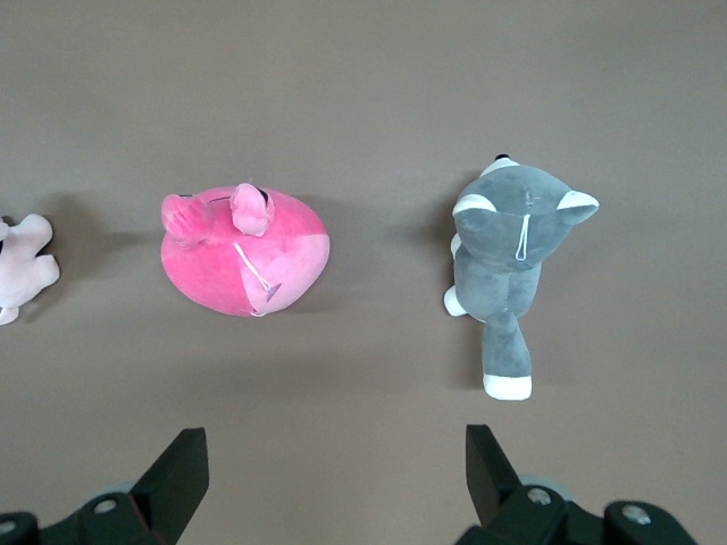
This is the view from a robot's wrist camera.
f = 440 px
Q1. Distance of the grey-and-white husky plush located at (511, 244) from the gripper fingertips? No need to be exact. Reply in plain English.
A1. Straight-line range from the fingertips to the grey-and-white husky plush located at (511, 244): 33 centimetres.

Q2. Distance of the pink toy located at (245, 251) from the gripper fingertips? No need to be exact. Reply in plain English.
A2. Straight-line range from the fingertips to the pink toy located at (245, 251): 30 centimetres.

